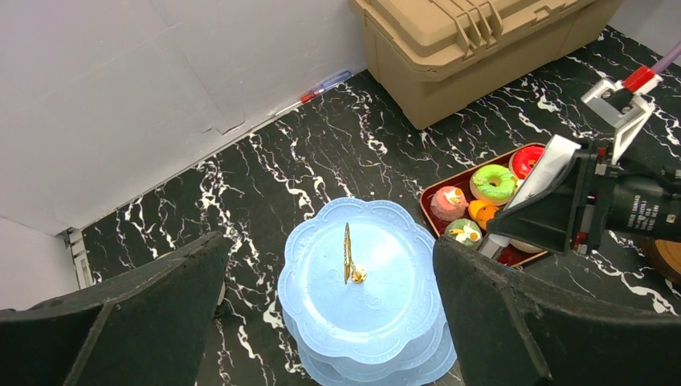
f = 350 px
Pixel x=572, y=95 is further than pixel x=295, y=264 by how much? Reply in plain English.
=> 11.3 inches more distance.
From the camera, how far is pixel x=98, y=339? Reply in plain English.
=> Looks like 2.7 inches.
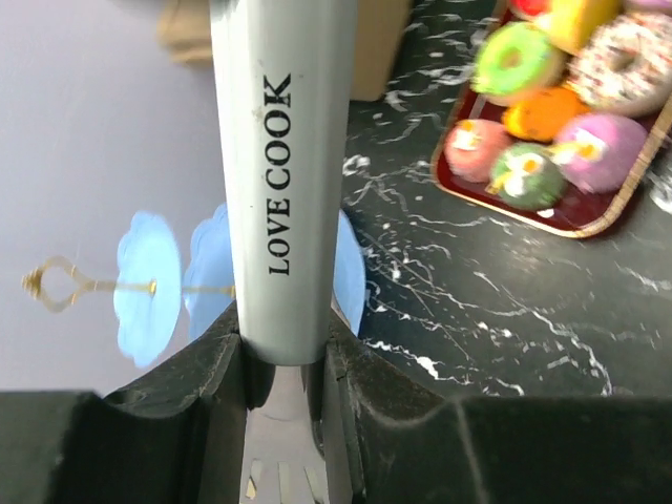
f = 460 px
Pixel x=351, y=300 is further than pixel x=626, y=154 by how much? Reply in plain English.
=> 7.6 inches more distance.
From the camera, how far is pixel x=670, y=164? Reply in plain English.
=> Looks like 13.2 inches.
